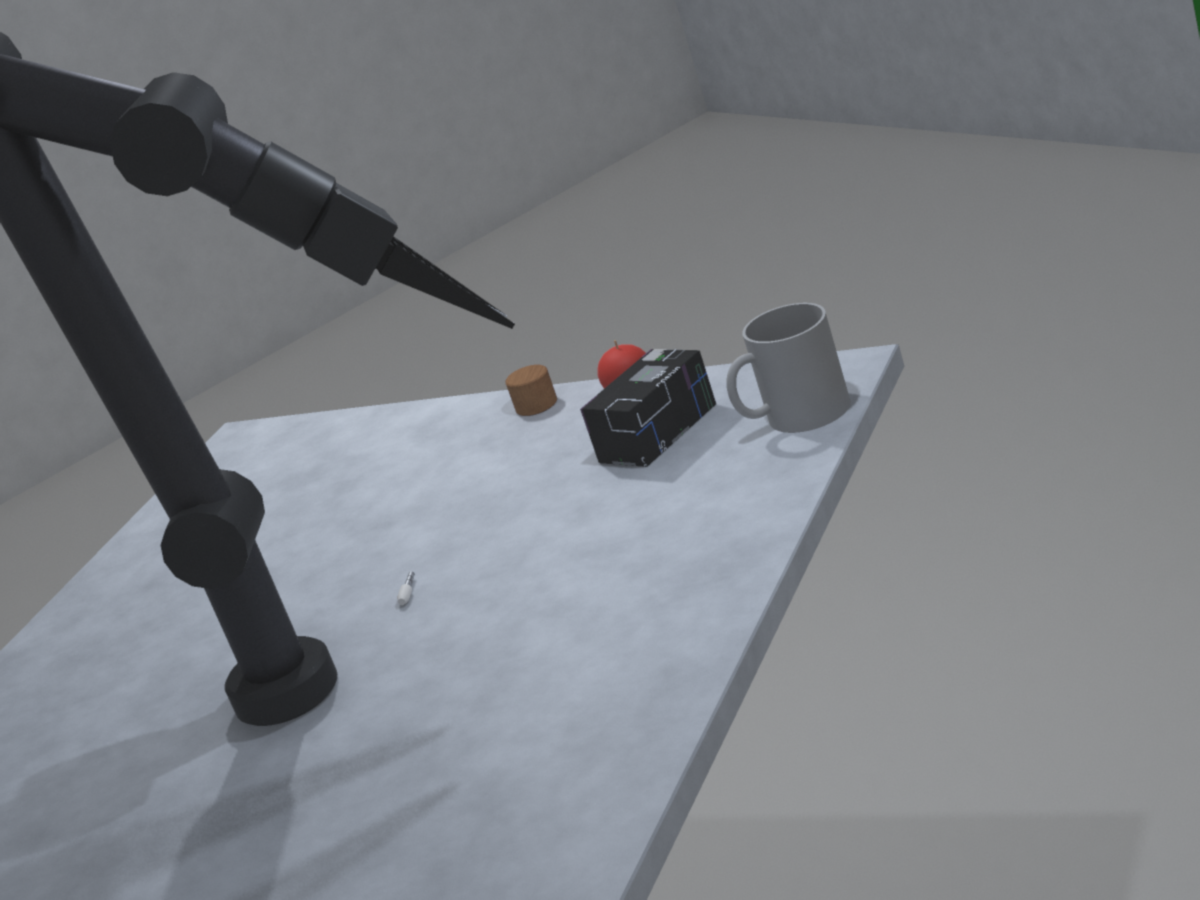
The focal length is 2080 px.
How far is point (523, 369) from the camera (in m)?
2.358
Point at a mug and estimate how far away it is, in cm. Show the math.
Position in the image: (792, 369)
Edges: (765, 312), (798, 431)
Span in the image = sqrt((798 - 765)^2 + (431 - 312)^2) = 123 px
True span: about 13.0 cm
Depth = focal length * true span / span in the image = 2080 * 13.0 / 123 = 219.8 cm
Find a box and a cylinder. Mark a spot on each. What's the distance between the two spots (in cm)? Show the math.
Box: pixel (648, 407), depth: about 213.1 cm
Cylinder: pixel (531, 390), depth: about 232.4 cm
Difference in the image plane: about 12.9 cm
Depth difference = 232.4 - 213.1 = 19.3 cm
Distance = sqrt(difference in the image plane^2 + depth difference^2) = sqrt(12.9^2 + 19.3^2) = 23.2 cm
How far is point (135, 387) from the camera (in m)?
1.774
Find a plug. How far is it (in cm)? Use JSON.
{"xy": [405, 589], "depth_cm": 203.4}
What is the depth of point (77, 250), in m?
1.729
